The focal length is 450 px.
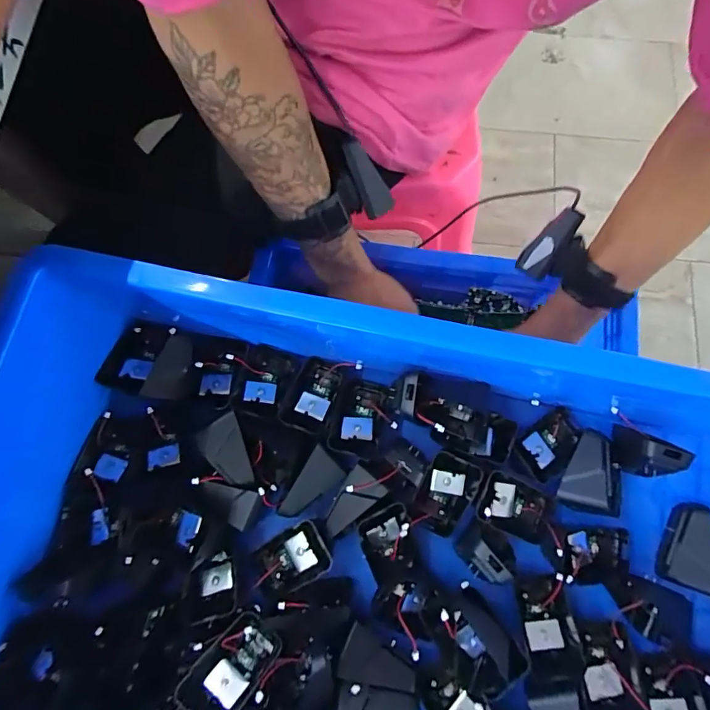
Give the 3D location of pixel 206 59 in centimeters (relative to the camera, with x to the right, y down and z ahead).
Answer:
(-8.9, -17.9, 27.0)

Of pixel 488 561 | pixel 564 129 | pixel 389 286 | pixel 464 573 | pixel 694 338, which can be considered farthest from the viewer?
pixel 564 129

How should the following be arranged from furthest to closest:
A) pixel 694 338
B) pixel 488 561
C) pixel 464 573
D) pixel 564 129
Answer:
pixel 564 129
pixel 694 338
pixel 464 573
pixel 488 561

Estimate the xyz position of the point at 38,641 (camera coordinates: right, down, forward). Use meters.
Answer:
(-0.251, 0.226, 0.389)

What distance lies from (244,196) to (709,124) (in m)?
0.395

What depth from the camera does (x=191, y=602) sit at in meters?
0.387

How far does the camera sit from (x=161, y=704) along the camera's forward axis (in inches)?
14.51

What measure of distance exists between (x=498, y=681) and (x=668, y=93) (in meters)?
1.278

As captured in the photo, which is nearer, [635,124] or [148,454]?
[148,454]

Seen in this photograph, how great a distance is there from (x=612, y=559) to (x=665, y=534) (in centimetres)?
5.2

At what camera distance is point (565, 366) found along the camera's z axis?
0.416 m

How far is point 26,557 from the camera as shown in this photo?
15.00 inches

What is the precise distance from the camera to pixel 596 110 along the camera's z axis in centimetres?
102.5

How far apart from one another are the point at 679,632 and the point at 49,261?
546 millimetres

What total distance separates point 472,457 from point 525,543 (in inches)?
3.87

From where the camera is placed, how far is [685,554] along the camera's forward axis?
360 millimetres

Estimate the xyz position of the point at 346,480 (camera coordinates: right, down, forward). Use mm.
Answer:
(-6, 106, 397)

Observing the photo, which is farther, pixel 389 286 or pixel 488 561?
pixel 389 286

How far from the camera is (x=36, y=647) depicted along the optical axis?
38.8cm

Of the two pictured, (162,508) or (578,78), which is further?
(578,78)

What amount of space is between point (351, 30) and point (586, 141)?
2.949 feet

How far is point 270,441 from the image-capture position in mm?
406

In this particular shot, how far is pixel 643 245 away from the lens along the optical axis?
333 millimetres
